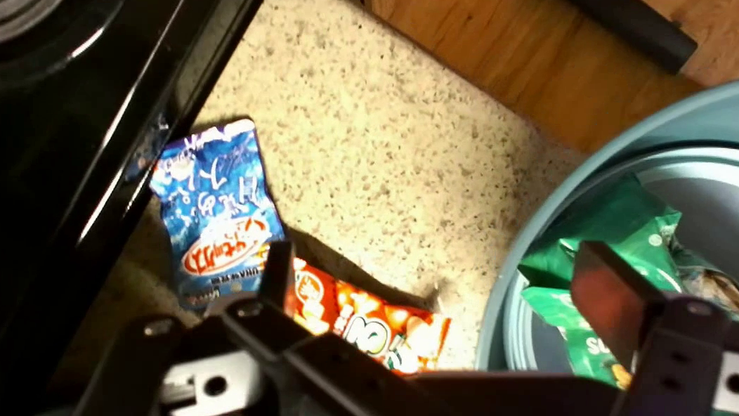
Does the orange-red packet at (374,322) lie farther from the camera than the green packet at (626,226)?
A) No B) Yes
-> B
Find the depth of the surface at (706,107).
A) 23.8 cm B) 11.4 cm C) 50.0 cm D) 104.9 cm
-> A
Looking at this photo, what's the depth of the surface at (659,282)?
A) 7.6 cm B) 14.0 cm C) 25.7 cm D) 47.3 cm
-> C
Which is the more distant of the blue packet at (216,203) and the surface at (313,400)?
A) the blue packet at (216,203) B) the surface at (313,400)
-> A
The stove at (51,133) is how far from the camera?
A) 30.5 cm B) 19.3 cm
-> A
